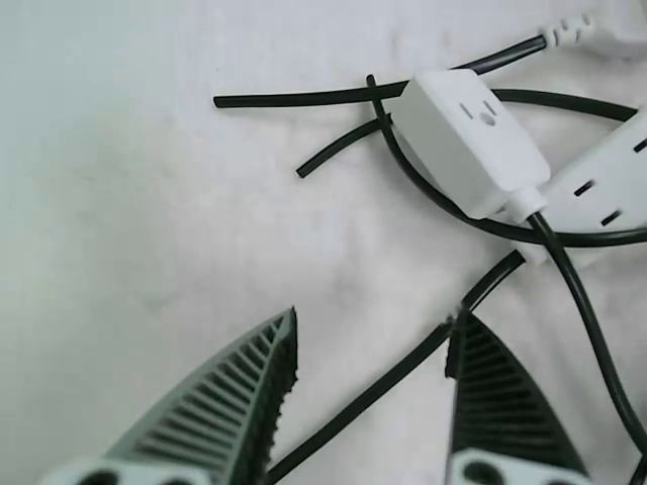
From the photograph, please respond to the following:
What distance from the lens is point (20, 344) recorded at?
7.39 inches

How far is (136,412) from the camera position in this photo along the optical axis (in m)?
0.17

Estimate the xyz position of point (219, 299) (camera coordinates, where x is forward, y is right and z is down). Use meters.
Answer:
(0.176, -0.040, 0.022)

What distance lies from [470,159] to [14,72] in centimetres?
20.8

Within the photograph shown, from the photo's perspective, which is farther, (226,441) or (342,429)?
(342,429)

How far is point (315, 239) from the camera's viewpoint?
0.17 meters

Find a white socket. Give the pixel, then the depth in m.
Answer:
[470,141], 0.134 m

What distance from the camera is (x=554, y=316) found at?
15.6 cm

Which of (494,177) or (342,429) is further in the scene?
(342,429)

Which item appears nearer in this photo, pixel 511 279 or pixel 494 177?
pixel 494 177

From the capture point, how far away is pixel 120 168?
0.632 ft

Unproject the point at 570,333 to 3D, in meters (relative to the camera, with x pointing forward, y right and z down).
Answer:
(0.154, 0.083, 0.031)

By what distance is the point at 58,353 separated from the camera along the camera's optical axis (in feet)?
0.60

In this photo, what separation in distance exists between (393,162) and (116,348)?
0.13 m

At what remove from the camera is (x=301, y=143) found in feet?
0.59

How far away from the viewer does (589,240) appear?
141mm

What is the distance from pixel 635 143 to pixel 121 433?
8.14 inches

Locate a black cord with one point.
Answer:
(374, 388)

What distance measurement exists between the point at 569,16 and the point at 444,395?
14.7 cm
